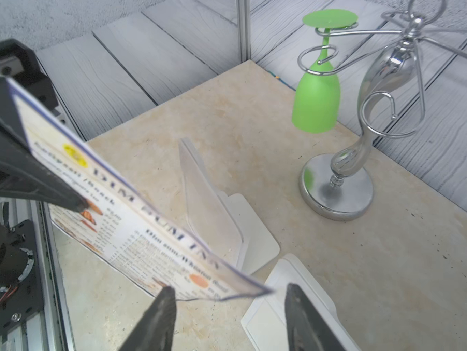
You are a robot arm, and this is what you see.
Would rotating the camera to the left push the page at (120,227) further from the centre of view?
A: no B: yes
A
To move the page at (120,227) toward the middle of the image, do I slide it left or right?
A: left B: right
B
